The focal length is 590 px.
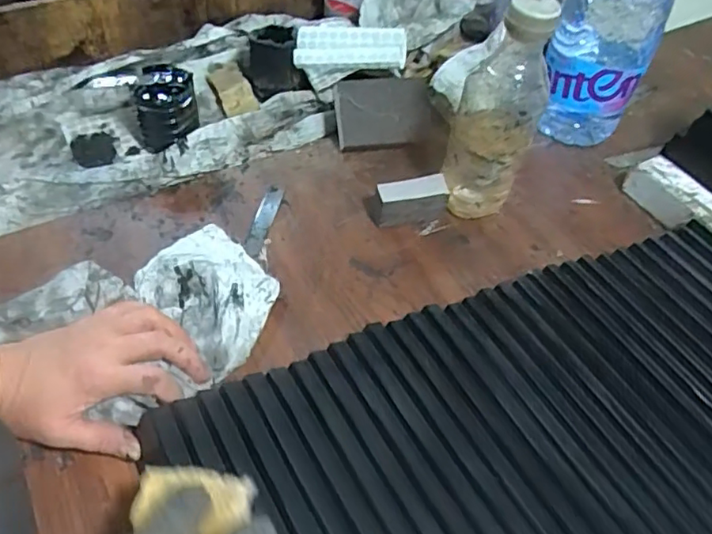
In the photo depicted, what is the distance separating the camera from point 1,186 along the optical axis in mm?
602

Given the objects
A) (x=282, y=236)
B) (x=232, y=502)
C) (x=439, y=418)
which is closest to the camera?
(x=232, y=502)

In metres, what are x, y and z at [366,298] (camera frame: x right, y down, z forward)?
(0.010, 0.029, 0.541)

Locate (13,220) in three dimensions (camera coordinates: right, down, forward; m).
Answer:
(-0.337, -0.046, 0.582)

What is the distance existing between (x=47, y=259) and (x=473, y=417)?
0.41m

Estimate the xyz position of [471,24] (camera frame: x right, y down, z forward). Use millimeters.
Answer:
(149, -313, 778)

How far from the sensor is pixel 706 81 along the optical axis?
0.76 metres

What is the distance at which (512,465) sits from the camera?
1.361 ft

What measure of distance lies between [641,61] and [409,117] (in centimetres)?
23.0

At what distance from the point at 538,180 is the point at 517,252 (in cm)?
10.4

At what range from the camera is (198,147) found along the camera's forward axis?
626 mm

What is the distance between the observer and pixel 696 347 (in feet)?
1.56

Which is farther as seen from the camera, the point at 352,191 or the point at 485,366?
the point at 352,191

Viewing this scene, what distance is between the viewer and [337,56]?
64.9 cm

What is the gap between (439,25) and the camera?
0.72 metres

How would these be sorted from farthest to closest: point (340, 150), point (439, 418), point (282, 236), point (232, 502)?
point (340, 150), point (282, 236), point (439, 418), point (232, 502)

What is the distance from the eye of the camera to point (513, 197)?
61.0cm

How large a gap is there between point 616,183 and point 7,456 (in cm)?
131.3

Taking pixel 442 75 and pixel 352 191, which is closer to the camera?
pixel 352 191

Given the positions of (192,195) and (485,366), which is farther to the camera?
(192,195)

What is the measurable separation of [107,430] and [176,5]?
51.2cm

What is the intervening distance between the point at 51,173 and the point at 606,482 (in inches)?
23.20

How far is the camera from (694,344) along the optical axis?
47.7 cm
